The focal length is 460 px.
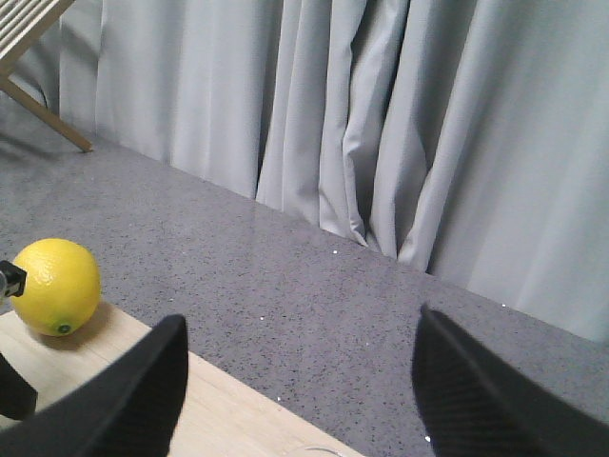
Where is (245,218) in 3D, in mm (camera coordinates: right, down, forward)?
(-91, 0, 671)

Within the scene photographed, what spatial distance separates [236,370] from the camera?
0.395m

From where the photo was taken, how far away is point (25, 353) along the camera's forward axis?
351 millimetres

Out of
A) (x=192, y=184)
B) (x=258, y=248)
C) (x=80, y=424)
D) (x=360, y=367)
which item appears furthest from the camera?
(x=192, y=184)

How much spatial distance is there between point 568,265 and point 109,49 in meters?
0.762

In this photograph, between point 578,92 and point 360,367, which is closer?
point 360,367

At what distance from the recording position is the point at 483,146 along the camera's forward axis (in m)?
0.556

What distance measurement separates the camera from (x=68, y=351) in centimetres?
35.9

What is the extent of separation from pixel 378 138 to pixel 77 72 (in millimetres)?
606

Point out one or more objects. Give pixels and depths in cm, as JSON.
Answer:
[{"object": "grey curtain", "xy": [380, 123], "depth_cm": 58.1}]

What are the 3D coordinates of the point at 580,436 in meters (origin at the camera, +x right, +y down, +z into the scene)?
(0.039, 0.031, 0.067)

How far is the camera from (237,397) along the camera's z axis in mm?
346

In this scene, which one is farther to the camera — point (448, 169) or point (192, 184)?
point (192, 184)

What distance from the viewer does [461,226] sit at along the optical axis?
597 mm

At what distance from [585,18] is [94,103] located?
78.3 cm

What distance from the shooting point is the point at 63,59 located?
87.2 centimetres

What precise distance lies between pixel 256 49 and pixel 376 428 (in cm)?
51.8

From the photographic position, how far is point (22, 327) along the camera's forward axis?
374mm
